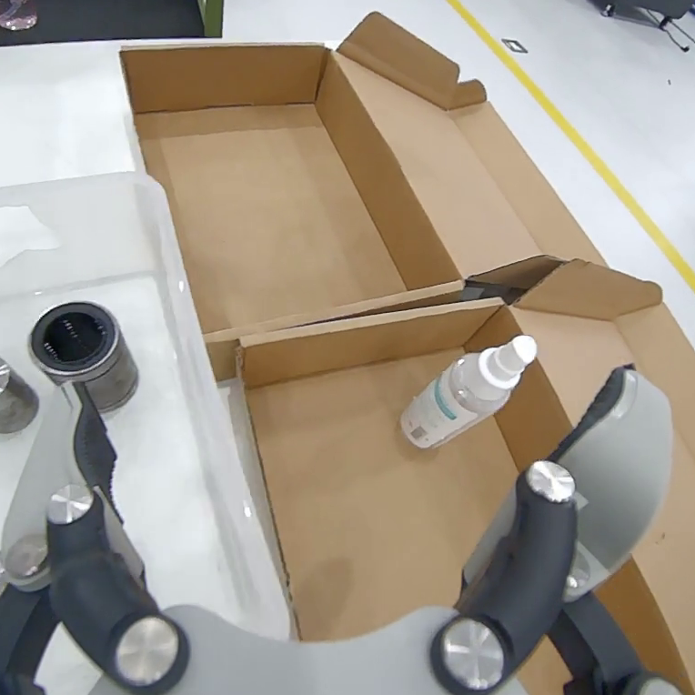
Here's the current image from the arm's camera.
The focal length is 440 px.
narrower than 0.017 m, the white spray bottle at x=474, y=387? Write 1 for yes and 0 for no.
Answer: 0
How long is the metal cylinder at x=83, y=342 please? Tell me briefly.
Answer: Best guess, 0.076 m.
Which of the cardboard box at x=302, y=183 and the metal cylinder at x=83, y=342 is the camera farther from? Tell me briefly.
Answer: Looks like the cardboard box.
